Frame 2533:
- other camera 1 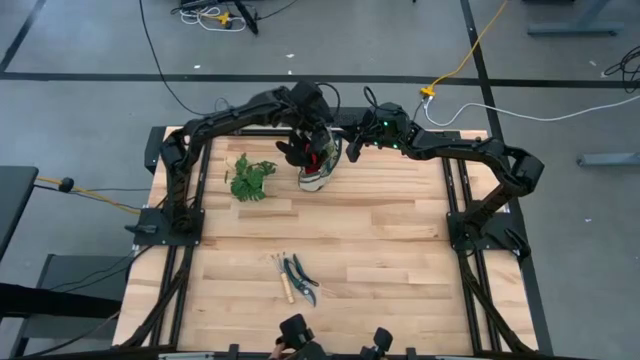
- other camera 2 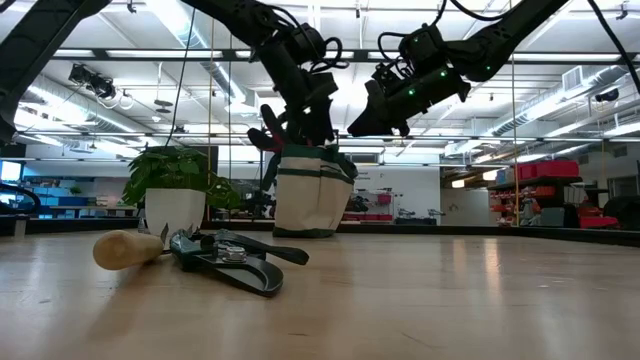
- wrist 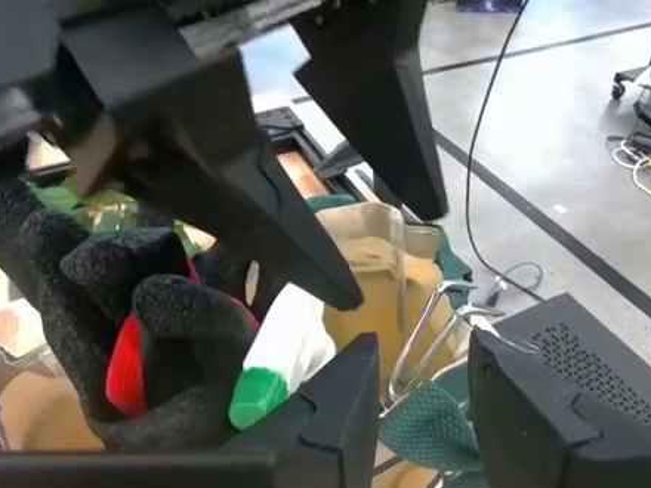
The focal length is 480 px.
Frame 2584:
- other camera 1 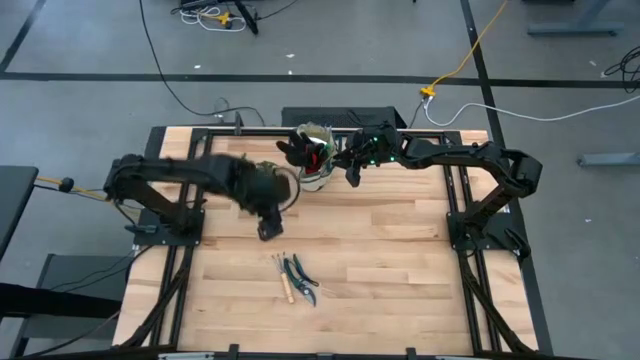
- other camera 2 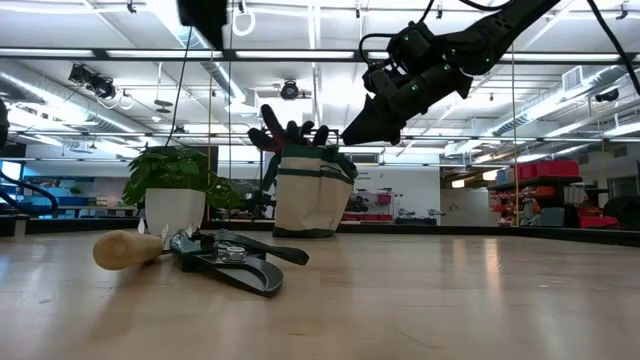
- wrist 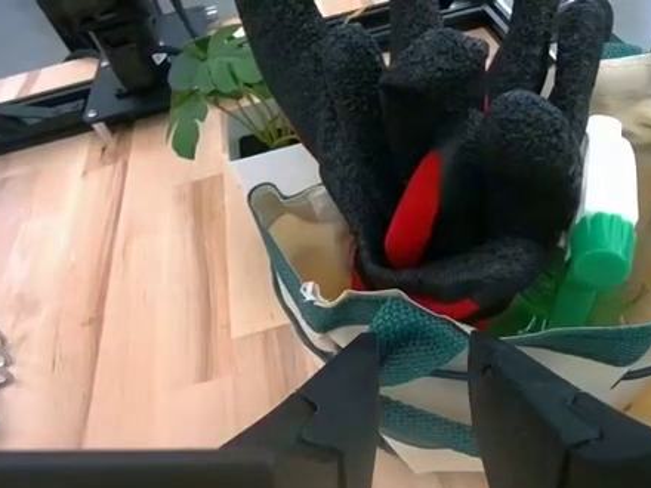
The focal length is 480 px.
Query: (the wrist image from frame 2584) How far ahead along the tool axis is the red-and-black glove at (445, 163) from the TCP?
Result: 0.035 m more.
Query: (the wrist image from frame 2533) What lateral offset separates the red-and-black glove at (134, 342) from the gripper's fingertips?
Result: Estimate: 0.091 m to the left.
